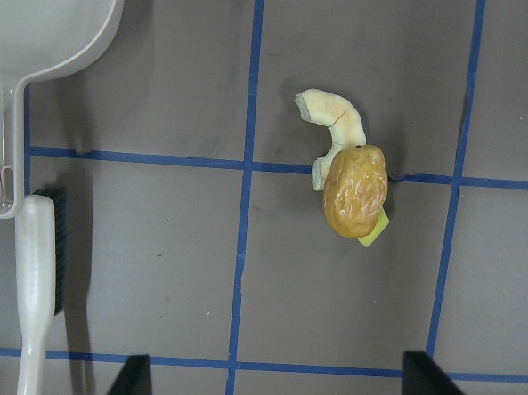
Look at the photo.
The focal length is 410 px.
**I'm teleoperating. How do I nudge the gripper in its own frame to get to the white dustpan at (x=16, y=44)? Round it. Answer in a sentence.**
You'd move 25cm left, 21cm up and 29cm forward.

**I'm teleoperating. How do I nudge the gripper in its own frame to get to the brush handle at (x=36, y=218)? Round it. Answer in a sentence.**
You'd move 22cm left, 3cm up and 24cm forward.

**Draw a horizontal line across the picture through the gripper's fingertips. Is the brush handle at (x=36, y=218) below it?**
No.

